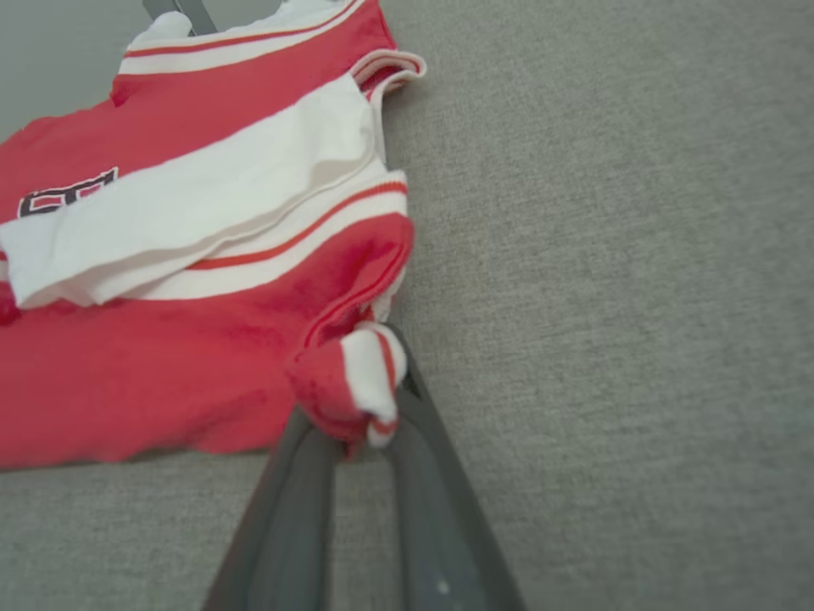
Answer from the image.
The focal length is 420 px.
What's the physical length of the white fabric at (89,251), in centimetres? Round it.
12 centimeters
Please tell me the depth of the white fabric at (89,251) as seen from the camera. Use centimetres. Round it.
13 centimeters
